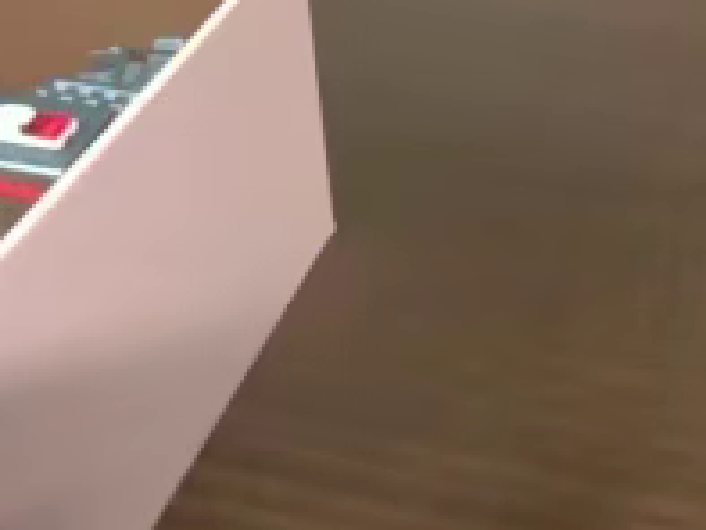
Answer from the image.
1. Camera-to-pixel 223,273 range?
approx. 0.309 metres
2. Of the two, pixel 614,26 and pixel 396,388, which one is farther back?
pixel 614,26
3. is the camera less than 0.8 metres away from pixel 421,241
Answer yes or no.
yes
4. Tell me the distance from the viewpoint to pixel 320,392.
approx. 0.331 metres
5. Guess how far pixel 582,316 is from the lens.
approx. 0.343 metres
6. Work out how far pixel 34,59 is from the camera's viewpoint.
approx. 0.372 metres
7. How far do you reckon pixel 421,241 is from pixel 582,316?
approx. 0.060 metres
